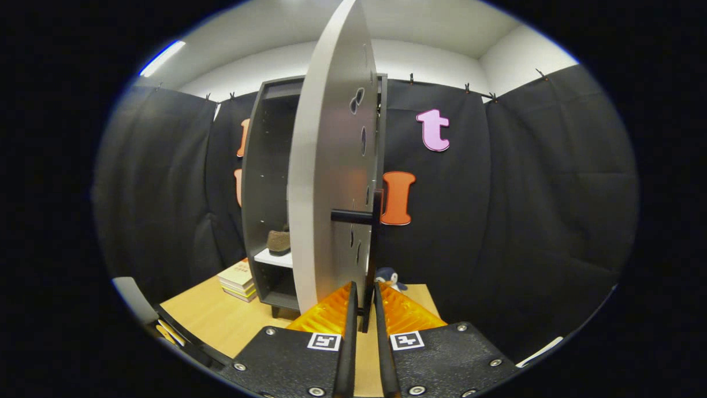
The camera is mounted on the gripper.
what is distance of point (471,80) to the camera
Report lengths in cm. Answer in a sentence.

Measured from the camera, point (471,80) is 75.7 centimetres away.

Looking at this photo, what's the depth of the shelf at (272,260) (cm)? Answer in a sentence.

From the lens, the shelf at (272,260) is about 47.5 centimetres away.

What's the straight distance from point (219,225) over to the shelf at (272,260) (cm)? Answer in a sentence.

The distance separating point (219,225) and the shelf at (272,260) is roughly 83.8 centimetres.

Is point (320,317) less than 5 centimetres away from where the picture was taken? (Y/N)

N.

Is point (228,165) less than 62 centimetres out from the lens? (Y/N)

N.

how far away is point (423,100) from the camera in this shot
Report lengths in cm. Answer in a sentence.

The distance between the lens and point (423,100) is 82.3 centimetres.

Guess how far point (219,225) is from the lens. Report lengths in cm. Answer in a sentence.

Point (219,225) sits 100.6 centimetres from the camera.

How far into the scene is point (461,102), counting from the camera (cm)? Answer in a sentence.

Point (461,102) appears at a camera distance of 78.1 centimetres.

